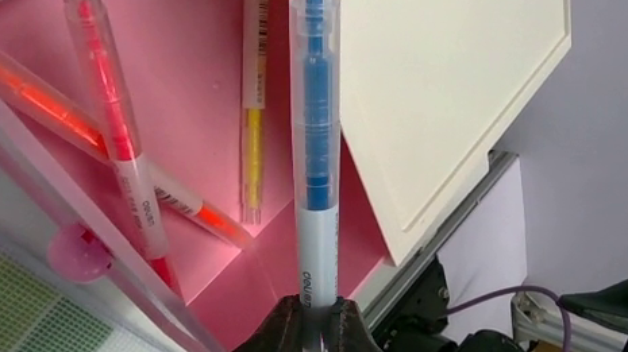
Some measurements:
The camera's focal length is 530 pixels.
distance from fingertips to the yellow pen at (255, 73): 11.9 centimetres
fingers to the drawer at (193, 46) forward along the gripper's pointing direction: 11.0 centimetres
gripper advance to level with the blue pen at (316, 126): 1.0 centimetres
the drawer at (193, 46) L-R distance from jaws: left by 5.2 centimetres
